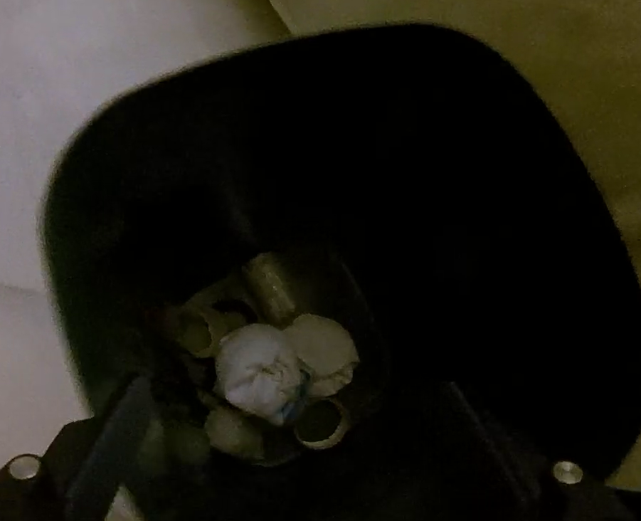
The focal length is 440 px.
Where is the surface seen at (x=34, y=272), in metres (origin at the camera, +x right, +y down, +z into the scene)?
(-0.285, 0.011, 0.370)

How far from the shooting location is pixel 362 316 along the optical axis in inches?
15.24

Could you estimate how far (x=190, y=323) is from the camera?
0.35 m

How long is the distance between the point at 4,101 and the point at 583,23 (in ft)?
1.85

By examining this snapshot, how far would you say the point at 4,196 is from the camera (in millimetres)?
377

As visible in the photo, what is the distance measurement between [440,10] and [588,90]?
10.2 cm

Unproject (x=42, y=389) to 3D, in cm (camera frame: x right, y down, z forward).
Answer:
(-26.6, 12.5, 34.6)

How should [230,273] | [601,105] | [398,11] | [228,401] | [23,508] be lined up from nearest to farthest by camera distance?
[23,508], [601,105], [398,11], [228,401], [230,273]

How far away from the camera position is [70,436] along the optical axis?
7.9 centimetres

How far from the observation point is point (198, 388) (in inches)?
13.33

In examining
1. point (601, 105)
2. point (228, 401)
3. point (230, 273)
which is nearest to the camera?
point (601, 105)

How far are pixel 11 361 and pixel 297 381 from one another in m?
0.28

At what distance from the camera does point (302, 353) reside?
1.199ft

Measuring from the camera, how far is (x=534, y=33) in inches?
6.83

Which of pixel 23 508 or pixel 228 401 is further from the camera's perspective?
pixel 228 401

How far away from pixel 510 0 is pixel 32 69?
1.721 ft

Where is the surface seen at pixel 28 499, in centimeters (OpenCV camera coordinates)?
(-5.4, 4.5, 5.9)

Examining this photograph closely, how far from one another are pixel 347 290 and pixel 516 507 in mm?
321

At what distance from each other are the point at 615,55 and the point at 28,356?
0.50 metres

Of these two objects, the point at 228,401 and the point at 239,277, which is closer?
the point at 228,401

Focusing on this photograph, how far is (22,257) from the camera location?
369mm

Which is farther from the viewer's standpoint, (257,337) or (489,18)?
(257,337)

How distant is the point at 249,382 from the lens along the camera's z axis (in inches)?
12.77
